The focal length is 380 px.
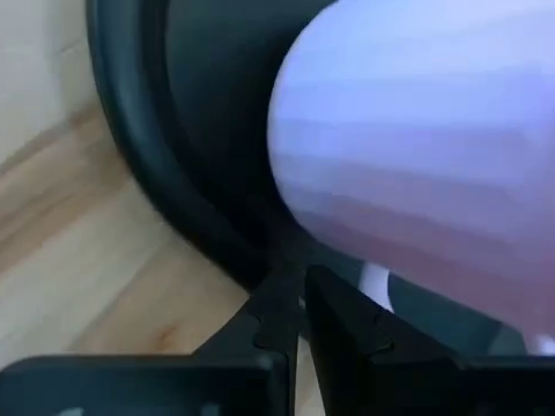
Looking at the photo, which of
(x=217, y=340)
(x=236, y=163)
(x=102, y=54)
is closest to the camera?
(x=217, y=340)

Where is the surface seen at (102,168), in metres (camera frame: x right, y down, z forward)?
(-0.046, -0.010, 0.097)

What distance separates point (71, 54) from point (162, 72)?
0.070 ft

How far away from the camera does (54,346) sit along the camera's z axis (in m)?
0.099

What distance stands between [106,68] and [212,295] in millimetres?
76

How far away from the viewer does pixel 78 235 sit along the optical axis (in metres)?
0.097

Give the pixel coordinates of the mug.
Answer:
(450,150)

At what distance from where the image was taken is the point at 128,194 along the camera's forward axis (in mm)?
103

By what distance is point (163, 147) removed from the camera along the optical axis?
10.0 cm

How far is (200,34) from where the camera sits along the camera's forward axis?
10.1cm

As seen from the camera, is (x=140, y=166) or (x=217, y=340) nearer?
(x=217, y=340)

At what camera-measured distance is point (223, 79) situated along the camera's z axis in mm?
107

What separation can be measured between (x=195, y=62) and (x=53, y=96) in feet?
0.120

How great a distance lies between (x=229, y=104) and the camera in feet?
0.357

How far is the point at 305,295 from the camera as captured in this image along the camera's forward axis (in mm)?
93

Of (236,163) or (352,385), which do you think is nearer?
(352,385)

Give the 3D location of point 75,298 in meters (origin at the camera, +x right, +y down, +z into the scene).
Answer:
(-0.055, 0.025, 0.100)

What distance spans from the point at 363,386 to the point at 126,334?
0.080 metres
